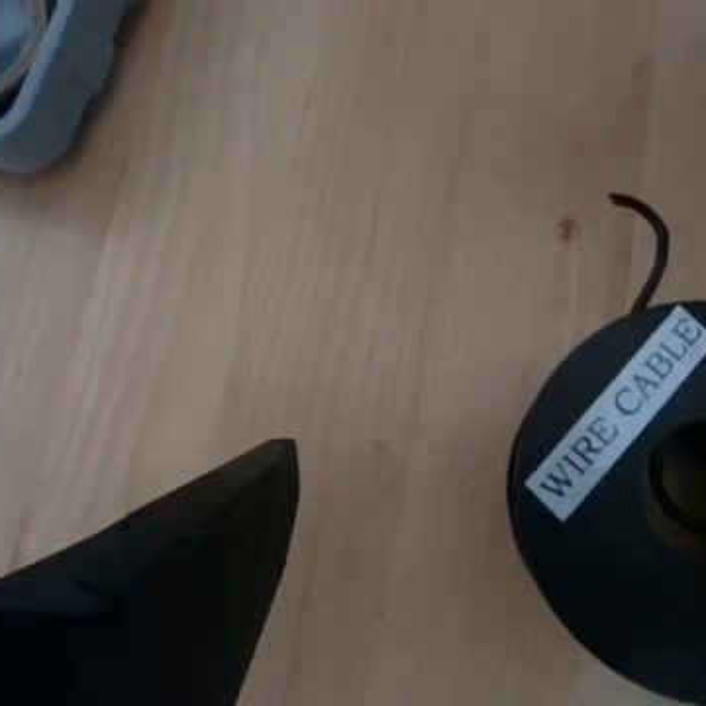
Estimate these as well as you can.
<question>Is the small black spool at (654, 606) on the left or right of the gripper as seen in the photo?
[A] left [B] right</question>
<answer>B</answer>
